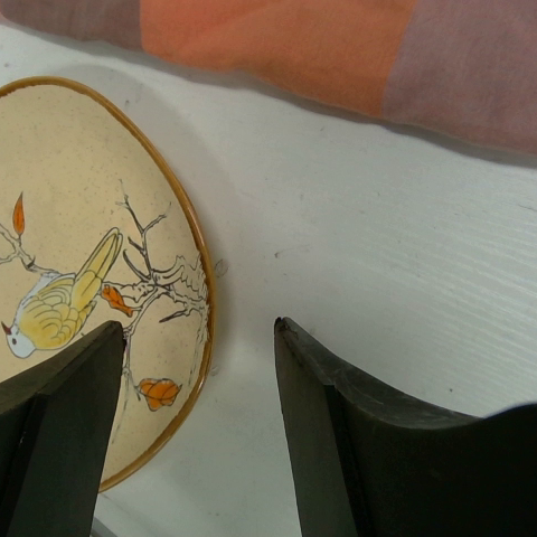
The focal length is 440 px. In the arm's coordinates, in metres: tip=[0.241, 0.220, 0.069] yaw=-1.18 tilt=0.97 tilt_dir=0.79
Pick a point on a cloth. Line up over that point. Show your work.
Cloth: at (469, 69)
Going straight down, the gripper lands at: (249, 316)
Error right in the image ≈ 0.081 m
Error up in the image ≈ 0.077 m
Image right, in the arm's axes = (cos(yaw), sin(yaw)) = (cos(-1.18), sin(-1.18)) = (0.381, -0.925)
Image up, in the arm's axes = (-sin(yaw), cos(yaw)) = (0.925, 0.381)
Move = error right × image right + error up × image up = 0.081 × (0.381, -0.925) + 0.077 × (0.925, 0.381) = (0.102, -0.046) m
Target = tip + move = (0.241, 0.220) + (0.102, -0.046) = (0.343, 0.174) m
Length of the move = √(0.102² + (-0.046)²) = 0.112 m
Lined up before moving (within 0.02 m)? 0.112 ≥ 0.02, so no
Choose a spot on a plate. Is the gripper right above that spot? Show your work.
Plate: at (60, 229)
Going straight down, the gripper lands at: (249, 316)
Error right in the image ≈ -0.098 m
Error up in the image ≈ 0.040 m
Image right, in the arm's axes = (cos(yaw), sin(yaw)) = (cos(-1.18), sin(-1.18)) = (0.381, -0.925)
Image up, in the arm's axes = (-sin(yaw), cos(yaw)) = (0.925, 0.381)
Move = error right × image right + error up × image up = -0.098 × (0.381, -0.925) + 0.040 × (0.925, 0.381) = (0.000, 0.106) m
Target = tip + move = (0.241, 0.220) + (0.000, 0.106) = (0.241, 0.326) m
Length of the move = √(0.000² + 0.106²) = 0.106 m
Lined up (within 0.02 m)? 0.106 ≥ 0.02, so no
